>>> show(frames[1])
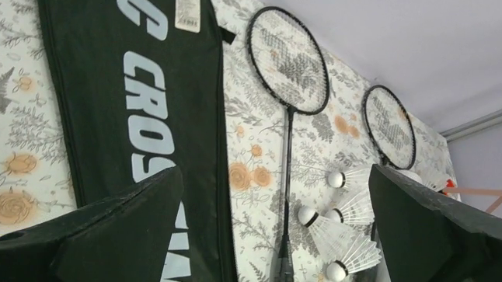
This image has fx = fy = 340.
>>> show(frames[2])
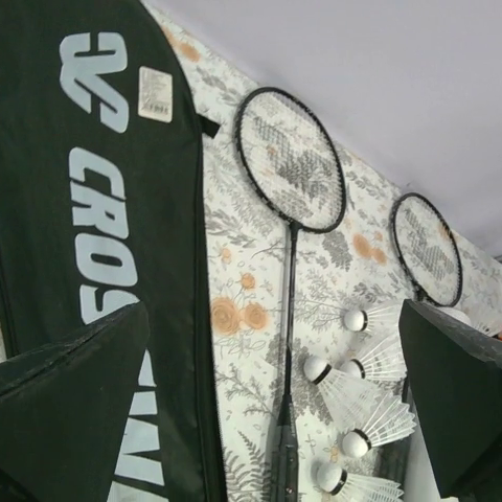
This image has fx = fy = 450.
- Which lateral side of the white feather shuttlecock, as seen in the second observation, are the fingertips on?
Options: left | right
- left
